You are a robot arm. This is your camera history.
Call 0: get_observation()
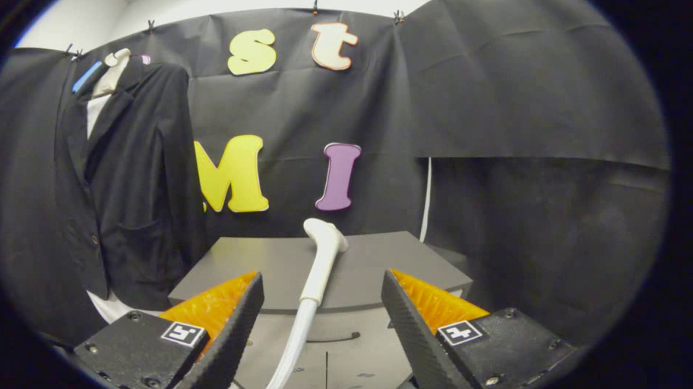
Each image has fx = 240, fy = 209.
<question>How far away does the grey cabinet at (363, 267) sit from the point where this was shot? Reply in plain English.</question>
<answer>Approximately 45.9 cm.</answer>
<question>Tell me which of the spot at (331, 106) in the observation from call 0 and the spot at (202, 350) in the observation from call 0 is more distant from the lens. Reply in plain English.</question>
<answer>The spot at (331, 106) in the observation from call 0 is farther.</answer>
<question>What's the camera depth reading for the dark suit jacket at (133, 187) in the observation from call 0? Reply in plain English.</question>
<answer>31.5 cm.</answer>
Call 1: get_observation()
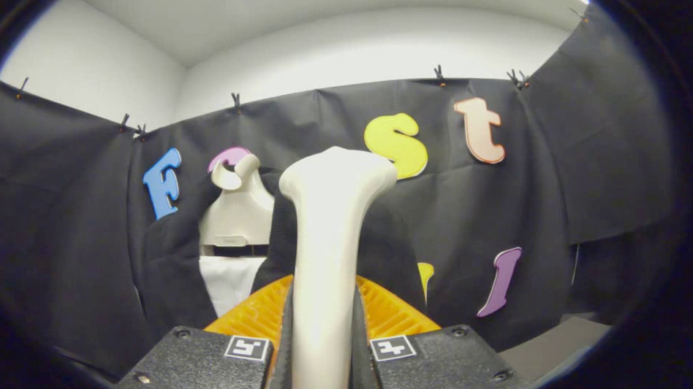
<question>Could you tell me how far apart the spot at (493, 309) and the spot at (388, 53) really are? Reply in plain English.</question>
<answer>Looks like 138.2 cm.</answer>
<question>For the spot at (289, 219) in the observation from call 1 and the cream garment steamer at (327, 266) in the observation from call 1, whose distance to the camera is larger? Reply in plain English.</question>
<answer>It's the spot at (289, 219) in the observation from call 1.</answer>
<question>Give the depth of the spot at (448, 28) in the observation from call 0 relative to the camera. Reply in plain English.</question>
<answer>About 58.2 cm from the camera.</answer>
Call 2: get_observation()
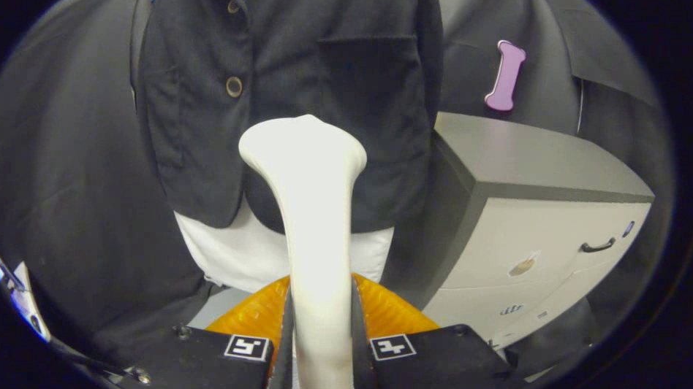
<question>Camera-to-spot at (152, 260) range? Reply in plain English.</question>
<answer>About 88.4 cm from the camera.</answer>
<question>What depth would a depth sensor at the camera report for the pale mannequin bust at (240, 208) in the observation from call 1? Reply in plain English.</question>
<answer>I'd say 27.9 cm.</answer>
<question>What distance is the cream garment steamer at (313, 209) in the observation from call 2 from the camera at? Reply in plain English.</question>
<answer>Its depth is about 13.0 cm.</answer>
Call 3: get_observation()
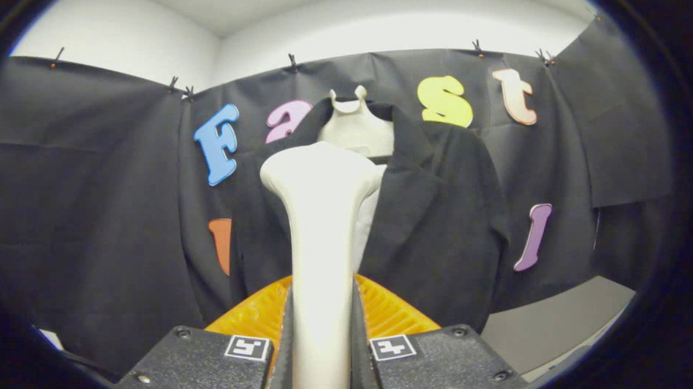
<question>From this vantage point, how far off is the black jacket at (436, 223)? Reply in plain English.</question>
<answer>The camera is 29.6 cm from the black jacket at (436, 223).</answer>
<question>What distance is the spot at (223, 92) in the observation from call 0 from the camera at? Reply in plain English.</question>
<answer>About 73.8 cm.</answer>
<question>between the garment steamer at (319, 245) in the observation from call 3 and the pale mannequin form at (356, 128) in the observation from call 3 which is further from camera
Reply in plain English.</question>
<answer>I think the pale mannequin form.</answer>
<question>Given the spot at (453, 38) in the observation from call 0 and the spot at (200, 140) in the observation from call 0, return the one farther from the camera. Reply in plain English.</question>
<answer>The spot at (200, 140) in the observation from call 0.</answer>
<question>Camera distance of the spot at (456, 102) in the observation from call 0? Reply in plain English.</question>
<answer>I'd say 67.0 cm.</answer>
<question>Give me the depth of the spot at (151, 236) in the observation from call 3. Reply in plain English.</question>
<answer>About 71.0 cm from the camera.</answer>
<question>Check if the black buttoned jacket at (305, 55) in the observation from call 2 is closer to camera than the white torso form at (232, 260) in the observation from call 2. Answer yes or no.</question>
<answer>Yes</answer>
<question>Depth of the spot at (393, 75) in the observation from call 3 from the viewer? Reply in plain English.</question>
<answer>Its depth is about 79.5 cm.</answer>
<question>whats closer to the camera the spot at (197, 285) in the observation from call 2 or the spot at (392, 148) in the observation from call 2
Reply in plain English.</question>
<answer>The spot at (392, 148) in the observation from call 2 is in front.</answer>
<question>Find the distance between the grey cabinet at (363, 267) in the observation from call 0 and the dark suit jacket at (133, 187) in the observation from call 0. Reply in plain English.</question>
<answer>It's about 48.8 cm.</answer>
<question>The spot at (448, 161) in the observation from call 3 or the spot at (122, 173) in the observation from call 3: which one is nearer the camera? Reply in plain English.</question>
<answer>It's the spot at (448, 161) in the observation from call 3.</answer>
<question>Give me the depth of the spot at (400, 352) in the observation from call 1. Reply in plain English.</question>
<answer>6.2 cm, roughly.</answer>
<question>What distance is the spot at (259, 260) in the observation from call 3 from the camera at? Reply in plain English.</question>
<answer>I'd say 32.1 cm.</answer>
